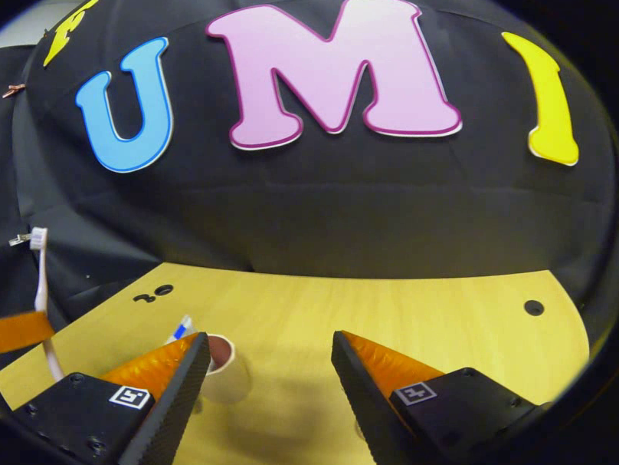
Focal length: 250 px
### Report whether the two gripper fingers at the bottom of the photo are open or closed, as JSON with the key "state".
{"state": "open"}

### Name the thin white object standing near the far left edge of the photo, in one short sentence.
It is a toothbrush.

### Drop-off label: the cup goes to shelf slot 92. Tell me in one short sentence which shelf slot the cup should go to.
The cup should go to shelf slot 92.

### Identify the one closer to the camera: the spot at pixel [250, 272] or the desk at pixel [388, 315].
the desk at pixel [388, 315]

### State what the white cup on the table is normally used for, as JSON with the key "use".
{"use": "holding drinks or small items"}

